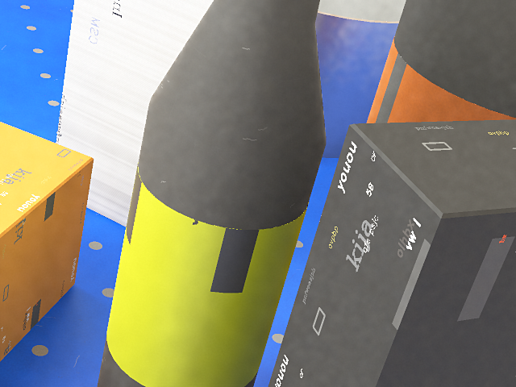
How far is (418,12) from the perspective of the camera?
1.105 ft

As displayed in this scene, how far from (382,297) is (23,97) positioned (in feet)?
1.306

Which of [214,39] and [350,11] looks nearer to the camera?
[214,39]

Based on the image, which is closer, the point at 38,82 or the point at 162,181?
the point at 162,181

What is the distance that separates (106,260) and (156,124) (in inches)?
7.00

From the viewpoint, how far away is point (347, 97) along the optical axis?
0.580 metres

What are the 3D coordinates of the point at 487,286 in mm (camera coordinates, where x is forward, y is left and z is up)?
(234, -57, -23)

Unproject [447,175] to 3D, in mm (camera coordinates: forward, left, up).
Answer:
(228, -46, 4)

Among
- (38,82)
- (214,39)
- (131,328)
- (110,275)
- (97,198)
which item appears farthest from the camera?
(38,82)

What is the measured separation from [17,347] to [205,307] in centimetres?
12.0

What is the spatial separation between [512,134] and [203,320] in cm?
12.2

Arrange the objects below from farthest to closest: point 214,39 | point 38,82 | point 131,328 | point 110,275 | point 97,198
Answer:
point 38,82 → point 97,198 → point 110,275 → point 131,328 → point 214,39

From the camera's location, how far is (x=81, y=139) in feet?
1.571

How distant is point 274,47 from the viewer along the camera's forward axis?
0.281m

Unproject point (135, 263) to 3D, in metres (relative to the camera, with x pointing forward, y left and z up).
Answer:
(0.322, 0.042, -0.024)

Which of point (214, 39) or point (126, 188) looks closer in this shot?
point (214, 39)

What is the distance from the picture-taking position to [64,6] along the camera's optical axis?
2.345 ft

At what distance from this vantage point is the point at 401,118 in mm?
348

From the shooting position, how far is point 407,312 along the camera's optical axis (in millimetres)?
226

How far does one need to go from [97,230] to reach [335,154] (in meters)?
0.185

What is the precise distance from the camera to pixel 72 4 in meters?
0.721

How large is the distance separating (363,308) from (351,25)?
337 millimetres

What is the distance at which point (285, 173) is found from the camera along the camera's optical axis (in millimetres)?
294
